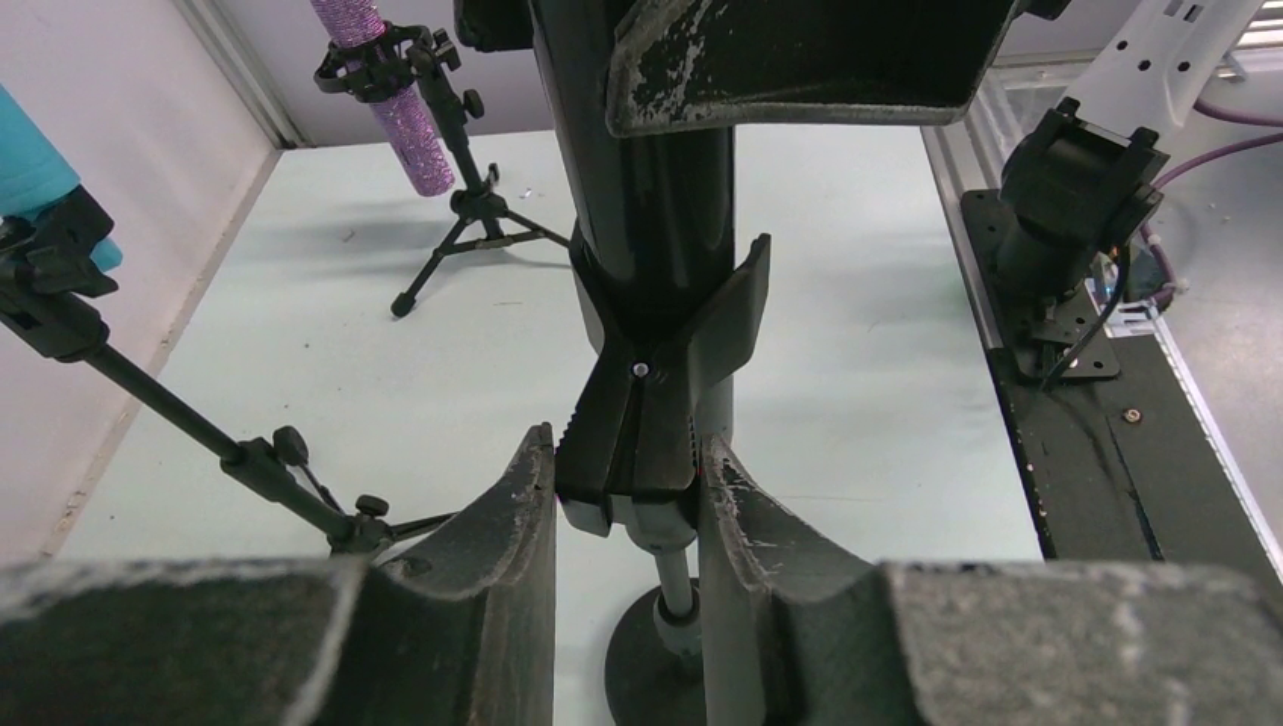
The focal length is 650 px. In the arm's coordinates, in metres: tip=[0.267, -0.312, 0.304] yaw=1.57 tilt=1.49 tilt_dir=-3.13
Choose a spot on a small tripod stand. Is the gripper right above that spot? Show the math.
Small tripod stand: at (50, 276)
Going straight down, the gripper lands at: (639, 446)
Error right in the picture: about -0.212 m
Error up in the picture: about 0.087 m
Picture right, in the arm's axes = (cos(yaw), sin(yaw)) = (cos(1.57), sin(1.57)) = (0.001, 1.000)
Picture up, in the arm's axes = (-sin(yaw), cos(yaw)) = (-1.000, 0.001)
Move = error right * picture right + error up * picture up = -0.212 * (0.001, 1.000) + 0.087 * (-1.000, 0.001) = (-0.087, -0.212) m
Goal = tip + move = (0.267, -0.312) + (-0.087, -0.212) = (0.180, -0.524) m
Length of the move = sqrt((-0.087)^2 + (-0.212)^2) = 0.229 m
Lined up (within 0.02 m)? 0.229 >= 0.02, so no
